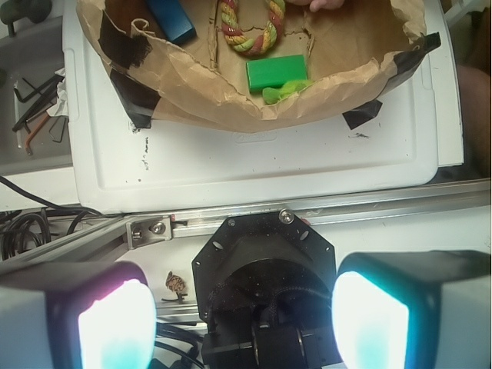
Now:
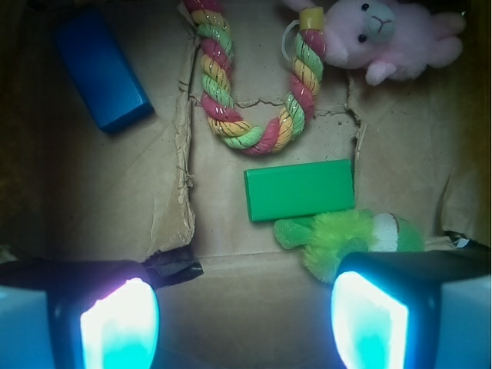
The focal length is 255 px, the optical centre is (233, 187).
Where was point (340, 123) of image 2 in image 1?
[300, 38]
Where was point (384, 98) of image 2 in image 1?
[326, 22]
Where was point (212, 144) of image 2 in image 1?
[228, 51]
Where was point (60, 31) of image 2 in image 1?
out of view
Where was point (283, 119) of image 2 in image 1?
[265, 33]
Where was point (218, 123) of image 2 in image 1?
[231, 37]
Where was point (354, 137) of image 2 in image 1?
[308, 45]
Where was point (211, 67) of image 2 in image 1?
[225, 7]
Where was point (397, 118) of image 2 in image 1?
[334, 33]
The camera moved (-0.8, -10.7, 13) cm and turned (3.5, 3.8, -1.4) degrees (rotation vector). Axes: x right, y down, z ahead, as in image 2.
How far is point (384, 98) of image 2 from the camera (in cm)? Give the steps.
In image 1: (326, 22)
Lens distortion: too large to triangulate
Depth by eye ≈ 15.9 cm
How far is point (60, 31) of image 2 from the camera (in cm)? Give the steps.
In image 1: out of view, so can't triangulate
Depth by eye ≈ 13.7 cm
